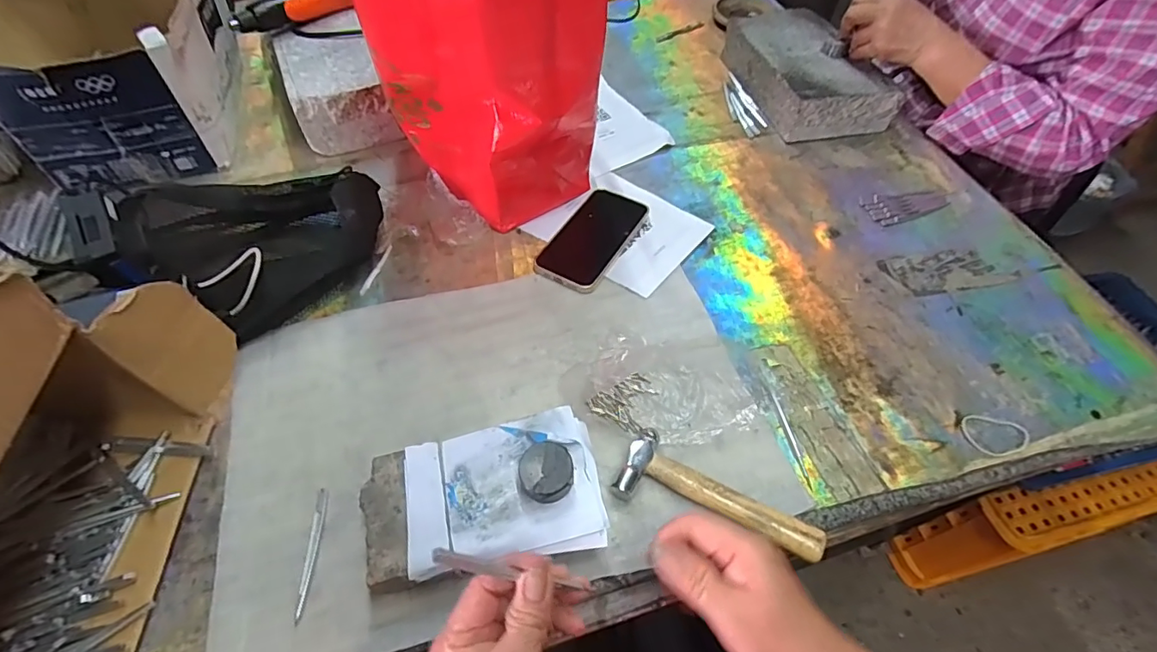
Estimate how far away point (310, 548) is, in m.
0.381
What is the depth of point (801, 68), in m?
0.710
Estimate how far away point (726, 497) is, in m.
0.393
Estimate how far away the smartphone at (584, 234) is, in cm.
57.4
